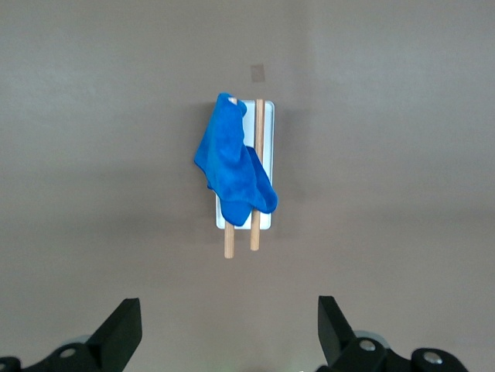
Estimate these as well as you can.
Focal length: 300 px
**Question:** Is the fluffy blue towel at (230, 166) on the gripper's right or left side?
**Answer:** left

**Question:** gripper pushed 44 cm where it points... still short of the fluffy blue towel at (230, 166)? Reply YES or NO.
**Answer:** NO

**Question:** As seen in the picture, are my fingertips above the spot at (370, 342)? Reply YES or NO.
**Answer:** YES

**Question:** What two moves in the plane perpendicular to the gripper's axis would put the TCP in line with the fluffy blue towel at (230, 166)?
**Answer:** left: 1.7 cm, up: 7.2 cm

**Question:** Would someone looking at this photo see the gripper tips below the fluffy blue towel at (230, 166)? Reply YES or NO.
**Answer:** YES

